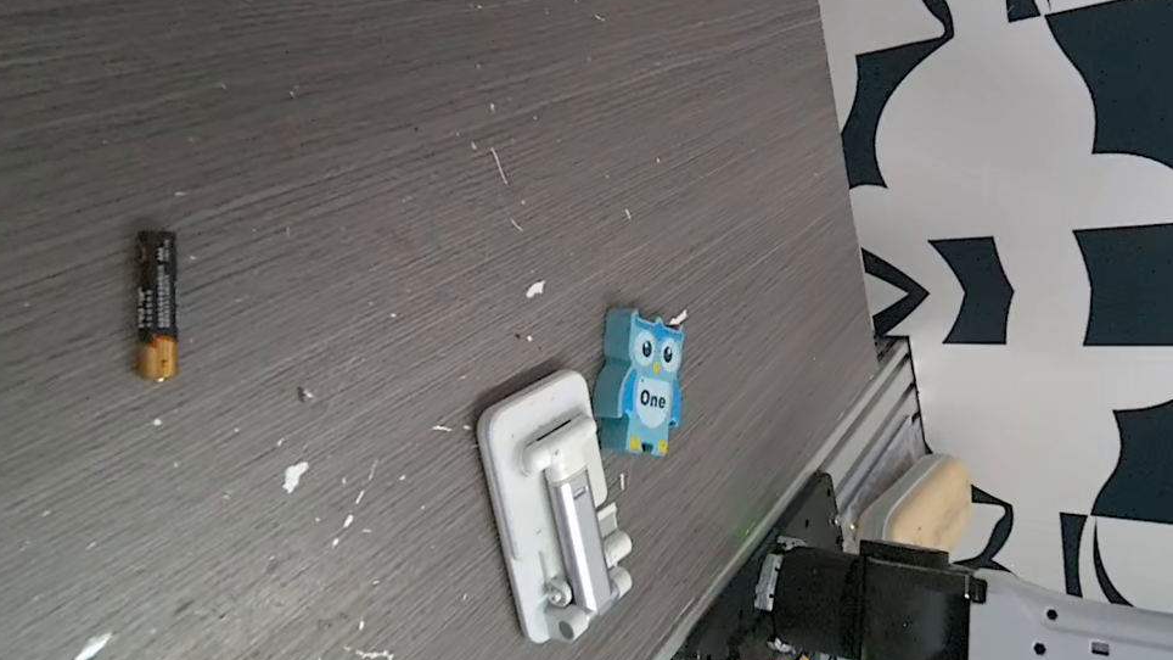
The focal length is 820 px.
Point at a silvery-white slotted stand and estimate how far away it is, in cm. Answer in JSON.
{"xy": [543, 465], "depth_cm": 37.0}
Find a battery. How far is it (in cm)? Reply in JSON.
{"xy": [153, 247], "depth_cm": 25.2}
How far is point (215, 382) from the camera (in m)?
0.273
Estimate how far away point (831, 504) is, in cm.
63.5
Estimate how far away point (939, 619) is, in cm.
47.7
